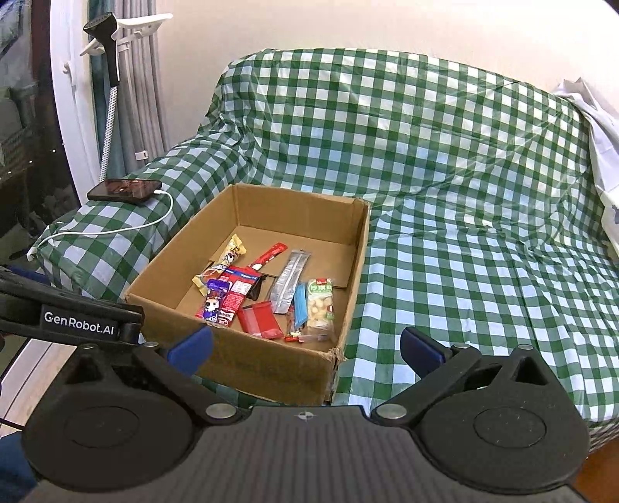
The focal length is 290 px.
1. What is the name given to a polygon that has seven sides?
A polygon that has seven sides is called a heptagon.
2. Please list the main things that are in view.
In view are a cardboard box of small packets, a sofa with a checked cover, a phone with a white cable, a curtain and a black gripper.
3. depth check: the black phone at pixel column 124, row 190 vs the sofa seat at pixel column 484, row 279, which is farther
sofa seat
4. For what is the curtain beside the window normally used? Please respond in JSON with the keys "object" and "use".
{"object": "curtain", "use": "covering a window to block light and provide privacy"}
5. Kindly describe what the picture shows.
A black robotic gripper is positioned before an open cardboard box of colourful packets, which rests on a sofa draped in a green and white checked cloth.
